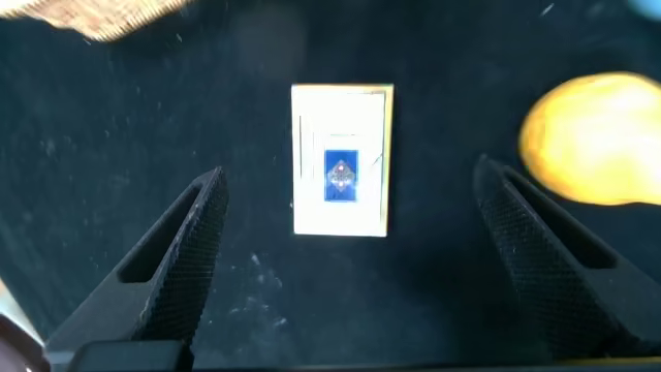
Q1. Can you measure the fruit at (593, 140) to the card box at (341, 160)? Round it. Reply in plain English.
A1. The estimated distance from the card box at (341, 160) to the fruit at (593, 140) is 13 cm.

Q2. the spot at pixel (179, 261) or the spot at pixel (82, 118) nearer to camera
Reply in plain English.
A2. Between the spot at pixel (179, 261) and the spot at pixel (82, 118), the one that comes first in depth is the spot at pixel (179, 261).

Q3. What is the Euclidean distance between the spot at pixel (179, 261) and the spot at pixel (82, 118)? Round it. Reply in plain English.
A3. The estimated distance from the spot at pixel (82, 118) to the spot at pixel (179, 261) is 22 cm.

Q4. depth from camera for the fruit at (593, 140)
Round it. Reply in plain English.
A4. The camera's distance to the fruit at (593, 140) comes out to 16 cm.

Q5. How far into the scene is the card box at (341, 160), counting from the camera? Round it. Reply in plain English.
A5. Judging by eye, the card box at (341, 160) is 21 cm from the camera.

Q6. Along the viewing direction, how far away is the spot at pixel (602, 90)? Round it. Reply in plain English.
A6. The spot at pixel (602, 90) has a depth from the camera of 17 cm.

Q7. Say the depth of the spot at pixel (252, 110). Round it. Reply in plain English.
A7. The spot at pixel (252, 110) sits 23 cm from the camera.

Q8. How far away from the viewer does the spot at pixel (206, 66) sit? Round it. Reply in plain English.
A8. The range from the camera to the spot at pixel (206, 66) is 22 cm.

